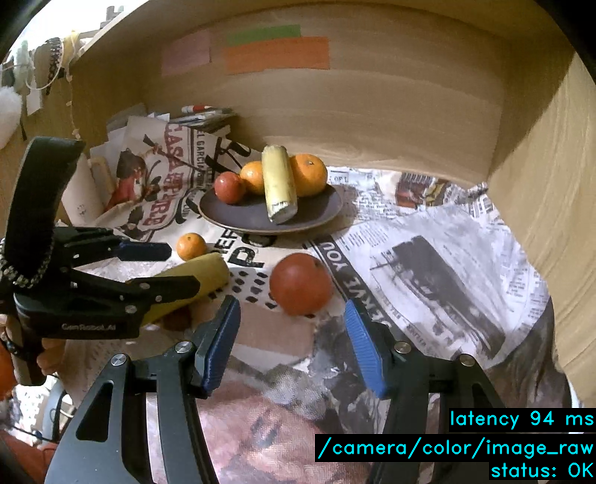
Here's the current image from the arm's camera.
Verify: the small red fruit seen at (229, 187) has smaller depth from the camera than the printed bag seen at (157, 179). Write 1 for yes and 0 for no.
1
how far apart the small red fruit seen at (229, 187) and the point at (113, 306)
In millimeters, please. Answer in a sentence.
The vector from the small red fruit seen at (229, 187) to the point at (113, 306) has a length of 227 millimeters.
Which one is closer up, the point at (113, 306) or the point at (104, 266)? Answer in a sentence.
For the point at (113, 306) versus the point at (104, 266), closer to the camera is the point at (113, 306).
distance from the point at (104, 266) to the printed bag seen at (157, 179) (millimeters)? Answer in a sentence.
The actual distance between the point at (104, 266) and the printed bag seen at (157, 179) is close to 216 millimeters.
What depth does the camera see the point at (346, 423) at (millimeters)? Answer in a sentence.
The point at (346, 423) lies at roughly 109 millimeters from the camera.
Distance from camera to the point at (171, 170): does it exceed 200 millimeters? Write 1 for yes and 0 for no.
1
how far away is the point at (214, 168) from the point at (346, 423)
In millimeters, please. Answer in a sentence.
The direct distance between the point at (346, 423) and the point at (214, 168) works out to 400 millimeters.
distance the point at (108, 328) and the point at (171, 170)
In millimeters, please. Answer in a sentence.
The real-world distance between the point at (108, 328) and the point at (171, 170) is approximately 357 millimeters.
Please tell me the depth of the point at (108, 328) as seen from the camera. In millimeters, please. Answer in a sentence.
The camera depth at the point at (108, 328) is 87 millimeters.
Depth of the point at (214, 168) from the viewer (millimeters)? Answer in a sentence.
The point at (214, 168) appears at a camera distance of 374 millimeters.
